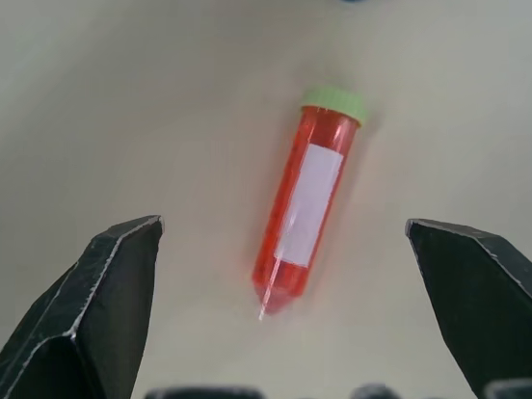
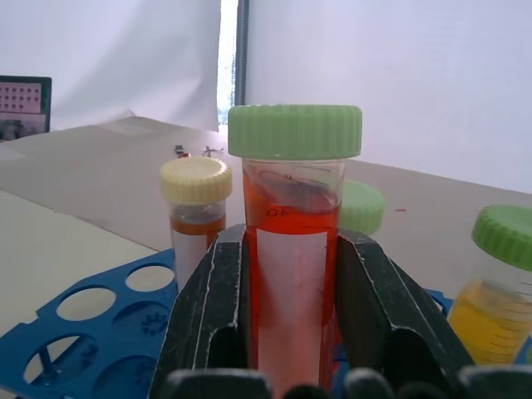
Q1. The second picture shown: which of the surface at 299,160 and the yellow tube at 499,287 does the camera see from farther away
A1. The yellow tube at 499,287

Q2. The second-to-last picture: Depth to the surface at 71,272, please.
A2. Approximately 6.7 cm

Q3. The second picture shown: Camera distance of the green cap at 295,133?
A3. Approximately 7.1 cm

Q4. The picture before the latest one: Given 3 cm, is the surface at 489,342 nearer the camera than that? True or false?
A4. False

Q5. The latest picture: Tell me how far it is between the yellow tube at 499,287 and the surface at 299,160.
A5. Approximately 10.9 cm

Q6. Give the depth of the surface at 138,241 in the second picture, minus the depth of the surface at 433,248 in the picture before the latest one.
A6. 22.0 cm

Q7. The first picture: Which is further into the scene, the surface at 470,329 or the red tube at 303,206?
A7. The red tube at 303,206

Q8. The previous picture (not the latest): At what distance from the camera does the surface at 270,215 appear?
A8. Approximately 21.2 cm

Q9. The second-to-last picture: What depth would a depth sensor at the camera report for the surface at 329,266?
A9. Approximately 21.2 cm

